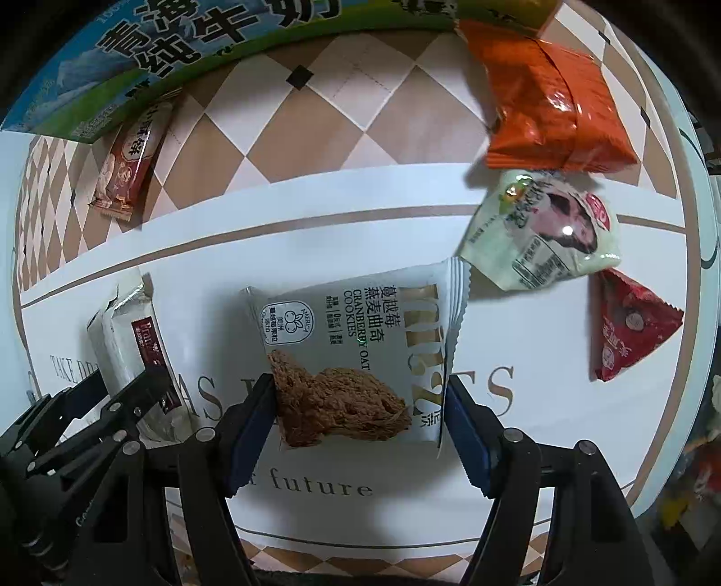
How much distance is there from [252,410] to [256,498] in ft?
0.278

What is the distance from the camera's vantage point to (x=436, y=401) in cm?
9.7

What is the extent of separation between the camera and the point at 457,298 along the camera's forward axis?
0.093m

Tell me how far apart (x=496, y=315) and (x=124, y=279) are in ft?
0.594

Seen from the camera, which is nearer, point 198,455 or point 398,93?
point 198,455

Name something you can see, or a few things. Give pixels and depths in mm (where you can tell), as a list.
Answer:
- orange packet [550,99]
- cream packet [131,325]: 115 mm
- red triangular packet [631,329]
- pale green packet [541,235]: 86 mm
- grey cranberry oat cookie packet [356,334]: 97 mm

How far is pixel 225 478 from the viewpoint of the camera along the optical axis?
0.194 feet

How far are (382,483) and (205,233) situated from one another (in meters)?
0.138

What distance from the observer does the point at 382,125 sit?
0.088 meters

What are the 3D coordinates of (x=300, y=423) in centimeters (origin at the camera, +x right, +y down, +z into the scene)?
(-2.4, 4.8, 10.5)

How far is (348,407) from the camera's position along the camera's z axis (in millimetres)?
100

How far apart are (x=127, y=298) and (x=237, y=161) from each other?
3.78 inches

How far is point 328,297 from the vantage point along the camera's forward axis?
0.097 metres

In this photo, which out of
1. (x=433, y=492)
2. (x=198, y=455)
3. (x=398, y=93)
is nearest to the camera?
(x=198, y=455)

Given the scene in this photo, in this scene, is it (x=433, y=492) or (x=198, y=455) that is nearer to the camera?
(x=198, y=455)

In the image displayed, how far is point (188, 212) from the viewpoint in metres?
0.102

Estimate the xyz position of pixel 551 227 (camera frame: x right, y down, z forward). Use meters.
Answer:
(0.074, -0.030, 0.085)

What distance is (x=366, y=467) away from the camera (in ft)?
0.367
